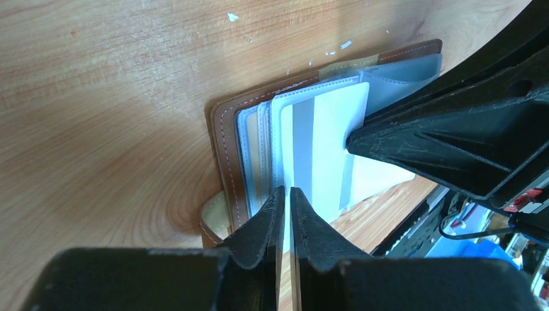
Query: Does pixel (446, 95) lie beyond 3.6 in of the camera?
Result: yes
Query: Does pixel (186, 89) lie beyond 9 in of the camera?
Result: no
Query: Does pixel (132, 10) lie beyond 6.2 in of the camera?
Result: no
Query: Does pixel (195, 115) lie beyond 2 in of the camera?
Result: yes
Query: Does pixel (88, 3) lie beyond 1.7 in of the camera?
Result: yes
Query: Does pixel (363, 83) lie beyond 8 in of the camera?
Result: no
